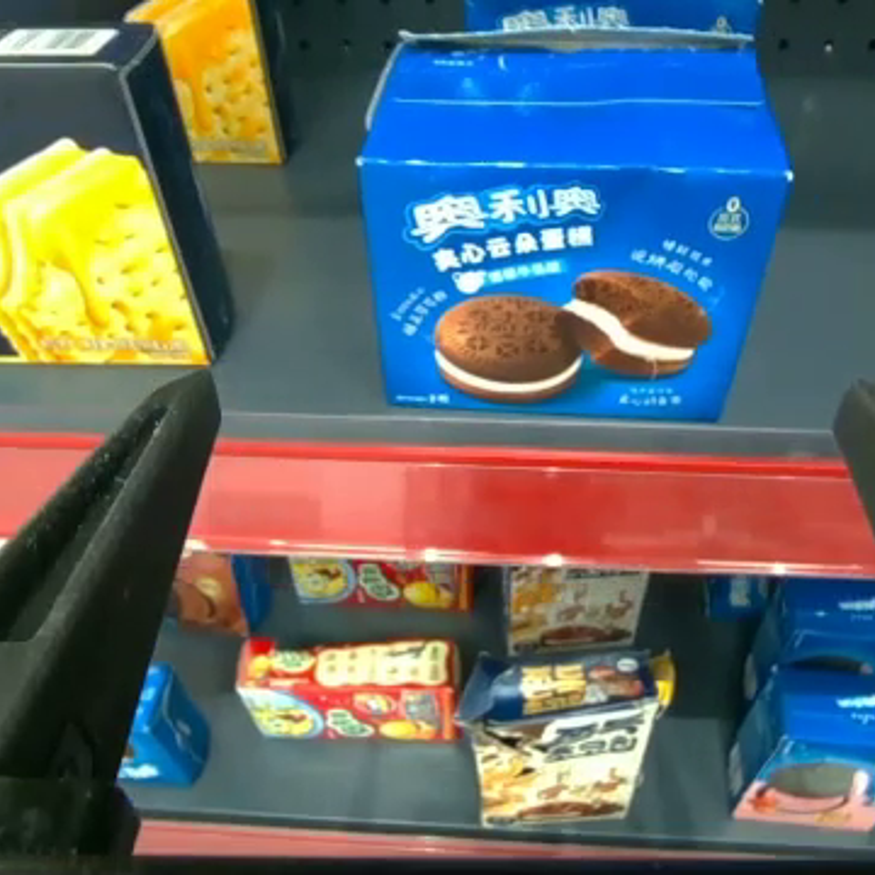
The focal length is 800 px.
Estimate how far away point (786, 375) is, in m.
0.276
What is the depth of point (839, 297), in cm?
30.6
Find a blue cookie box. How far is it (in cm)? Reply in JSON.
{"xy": [168, 732], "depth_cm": 54.8}
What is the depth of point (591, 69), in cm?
23.3
